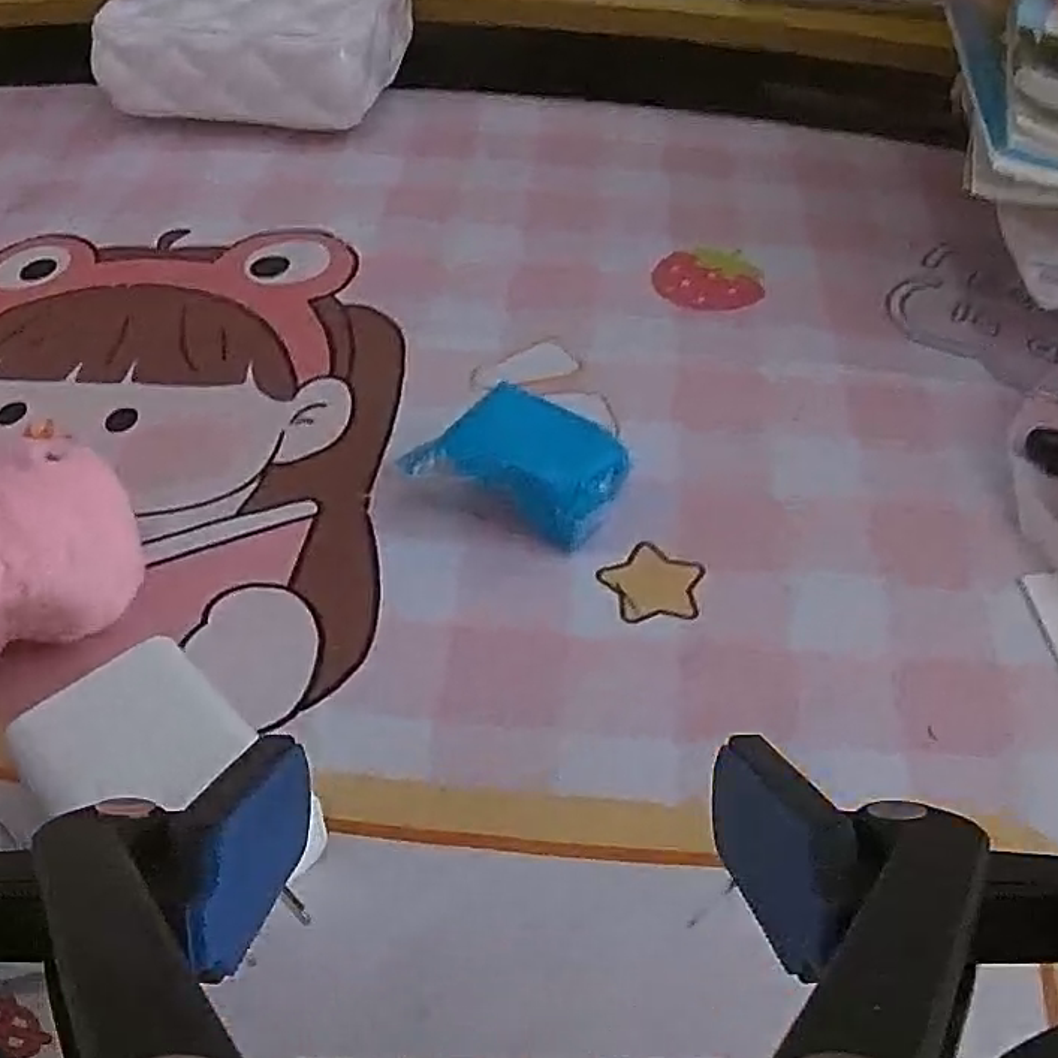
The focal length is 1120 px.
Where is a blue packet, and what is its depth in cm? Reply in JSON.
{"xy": [524, 473], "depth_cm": 26.1}
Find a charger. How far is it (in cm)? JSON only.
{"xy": [135, 741], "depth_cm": 19.8}
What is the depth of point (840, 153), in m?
0.44
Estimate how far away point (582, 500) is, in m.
0.26
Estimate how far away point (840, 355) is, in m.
0.33
